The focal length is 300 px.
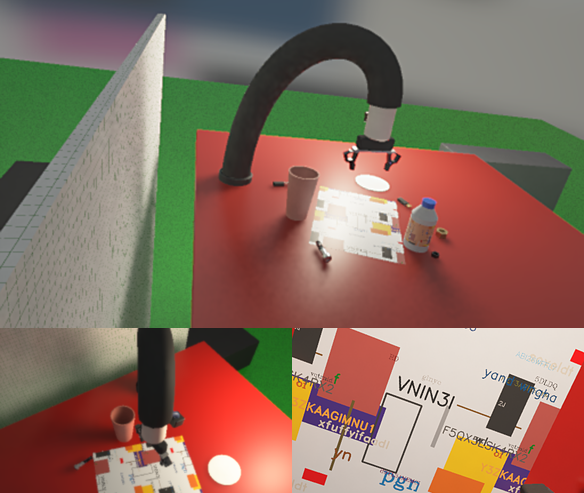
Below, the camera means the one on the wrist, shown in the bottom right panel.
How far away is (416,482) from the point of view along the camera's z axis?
0.247 metres

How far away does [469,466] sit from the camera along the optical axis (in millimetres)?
245

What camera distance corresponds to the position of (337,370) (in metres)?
0.222

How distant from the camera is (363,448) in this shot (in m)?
0.237

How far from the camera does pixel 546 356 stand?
22.7cm

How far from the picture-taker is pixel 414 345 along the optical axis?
220 mm

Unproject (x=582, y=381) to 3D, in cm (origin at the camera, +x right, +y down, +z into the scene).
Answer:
(11.2, -2.2, 23.3)

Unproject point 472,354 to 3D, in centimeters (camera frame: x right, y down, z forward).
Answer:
(2.6, -4.2, 22.4)

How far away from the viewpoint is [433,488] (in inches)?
9.78

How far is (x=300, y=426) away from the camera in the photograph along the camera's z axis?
231 millimetres

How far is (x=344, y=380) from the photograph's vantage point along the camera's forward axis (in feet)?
0.734
